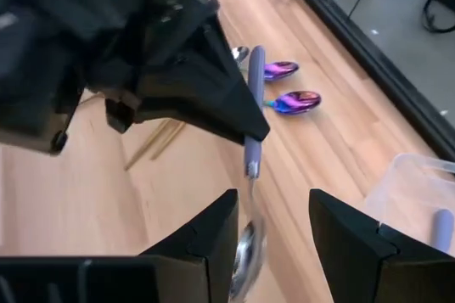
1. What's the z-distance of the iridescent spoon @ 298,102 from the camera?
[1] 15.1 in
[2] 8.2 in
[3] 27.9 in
[1] 15.1 in
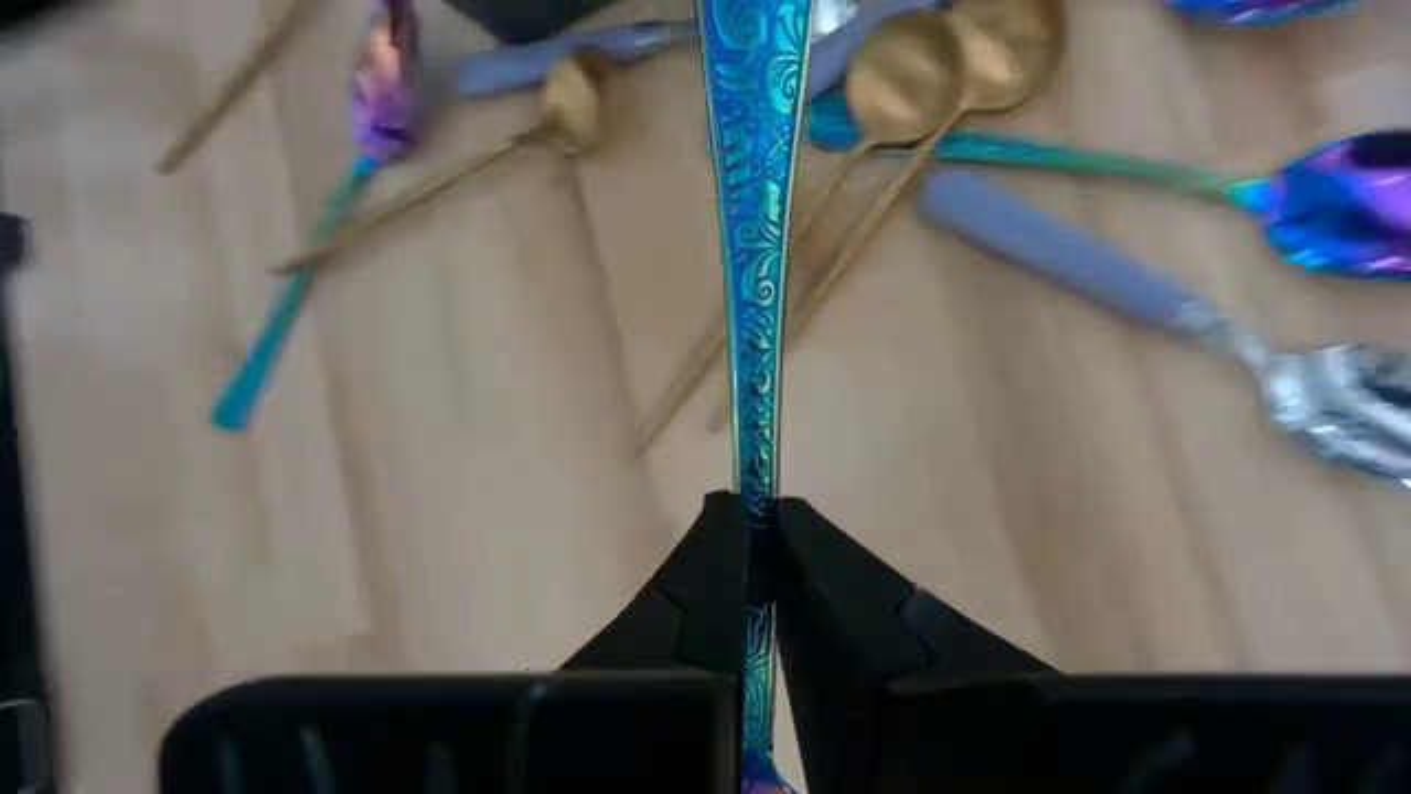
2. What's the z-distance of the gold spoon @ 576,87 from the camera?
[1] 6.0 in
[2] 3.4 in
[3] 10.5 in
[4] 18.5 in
[3] 10.5 in
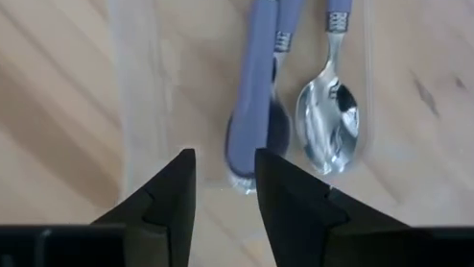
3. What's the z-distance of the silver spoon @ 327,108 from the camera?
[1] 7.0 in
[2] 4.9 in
[1] 7.0 in
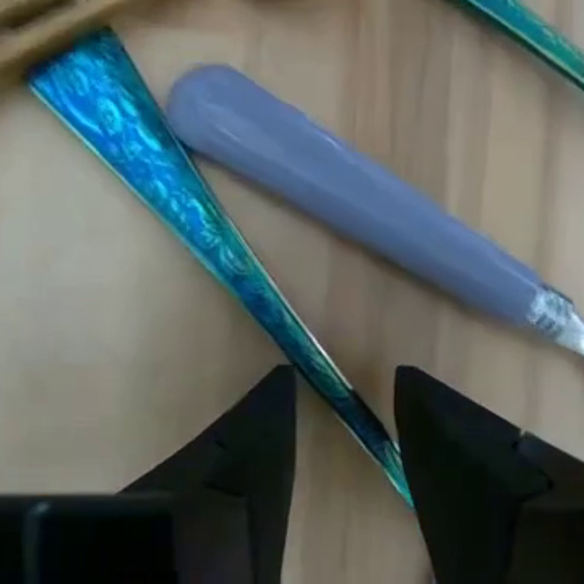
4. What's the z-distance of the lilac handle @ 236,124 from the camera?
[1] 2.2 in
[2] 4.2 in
[2] 4.2 in
